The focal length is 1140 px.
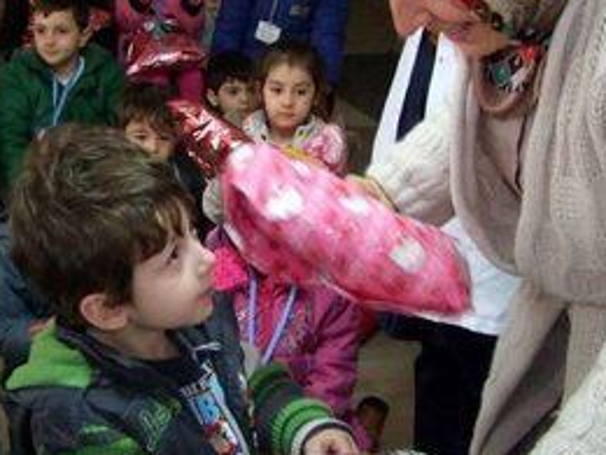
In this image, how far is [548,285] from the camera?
1.29m

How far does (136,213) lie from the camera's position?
4.28 feet

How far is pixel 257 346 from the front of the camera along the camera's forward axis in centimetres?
253

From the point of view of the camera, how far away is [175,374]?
4.56 feet

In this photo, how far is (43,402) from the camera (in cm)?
129

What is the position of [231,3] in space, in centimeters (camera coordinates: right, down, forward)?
(-28, -86, 437)

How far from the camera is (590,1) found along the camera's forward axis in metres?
1.14

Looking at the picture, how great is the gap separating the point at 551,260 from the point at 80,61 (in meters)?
2.46

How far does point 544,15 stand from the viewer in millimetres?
1147

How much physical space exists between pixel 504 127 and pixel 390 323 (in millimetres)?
1474

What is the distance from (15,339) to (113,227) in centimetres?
103

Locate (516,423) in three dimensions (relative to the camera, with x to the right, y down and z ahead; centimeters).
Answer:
(28, 25, 150)

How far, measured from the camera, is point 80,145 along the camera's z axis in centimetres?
138

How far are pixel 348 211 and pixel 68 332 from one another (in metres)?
0.38

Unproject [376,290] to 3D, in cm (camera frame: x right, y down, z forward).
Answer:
(10, 8, 152)

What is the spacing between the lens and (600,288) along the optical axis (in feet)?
4.10

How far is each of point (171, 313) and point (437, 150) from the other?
1.44ft

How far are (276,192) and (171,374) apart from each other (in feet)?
0.85
